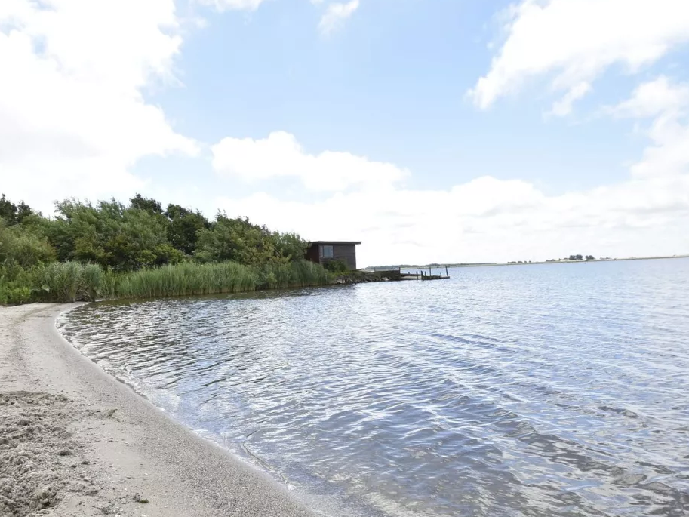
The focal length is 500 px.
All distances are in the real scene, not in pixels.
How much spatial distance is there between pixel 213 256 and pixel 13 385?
139ft

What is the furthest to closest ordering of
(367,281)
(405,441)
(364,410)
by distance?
(367,281)
(364,410)
(405,441)

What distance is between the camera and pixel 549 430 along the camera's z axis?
742cm

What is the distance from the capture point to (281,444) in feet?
21.3

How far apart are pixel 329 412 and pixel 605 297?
110 ft

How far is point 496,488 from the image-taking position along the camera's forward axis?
536 centimetres

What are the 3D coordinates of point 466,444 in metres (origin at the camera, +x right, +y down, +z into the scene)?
(1.59, 2.51, 6.74)

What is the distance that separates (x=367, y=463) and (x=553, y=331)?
14.6 meters

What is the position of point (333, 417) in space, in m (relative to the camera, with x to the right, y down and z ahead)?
(-0.20, 2.52, 7.69)

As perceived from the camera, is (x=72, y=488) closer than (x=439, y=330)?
Yes

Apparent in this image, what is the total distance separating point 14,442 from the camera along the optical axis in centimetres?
499

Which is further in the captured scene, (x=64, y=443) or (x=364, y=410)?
(x=364, y=410)

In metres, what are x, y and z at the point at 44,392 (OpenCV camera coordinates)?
(-4.76, 2.13, 7.27)

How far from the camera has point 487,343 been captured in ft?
52.4

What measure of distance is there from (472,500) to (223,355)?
895cm

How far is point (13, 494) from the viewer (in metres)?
3.77

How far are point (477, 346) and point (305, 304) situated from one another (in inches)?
683

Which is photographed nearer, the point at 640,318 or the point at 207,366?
the point at 207,366

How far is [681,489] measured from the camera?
5.55 metres

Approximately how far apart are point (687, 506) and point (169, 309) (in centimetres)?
2512

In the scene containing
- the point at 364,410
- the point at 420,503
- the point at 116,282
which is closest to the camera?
the point at 420,503

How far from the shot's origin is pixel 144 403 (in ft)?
25.6

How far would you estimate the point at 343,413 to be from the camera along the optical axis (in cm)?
790
